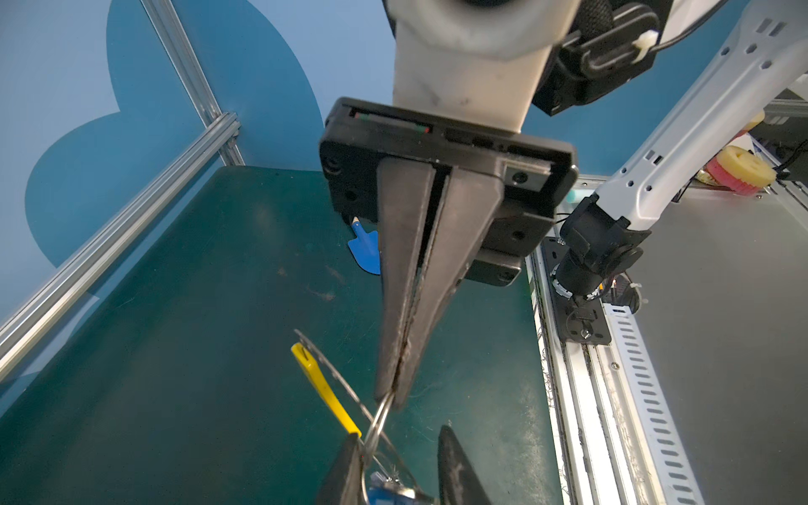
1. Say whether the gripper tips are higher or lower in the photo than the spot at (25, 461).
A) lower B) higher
B
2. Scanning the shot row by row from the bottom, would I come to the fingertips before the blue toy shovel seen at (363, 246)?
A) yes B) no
A
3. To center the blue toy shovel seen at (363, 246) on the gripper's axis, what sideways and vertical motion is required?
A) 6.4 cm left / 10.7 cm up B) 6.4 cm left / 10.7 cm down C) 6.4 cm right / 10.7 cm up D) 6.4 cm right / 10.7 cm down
B
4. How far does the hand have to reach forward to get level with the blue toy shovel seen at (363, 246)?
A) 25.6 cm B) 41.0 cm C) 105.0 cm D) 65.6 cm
B
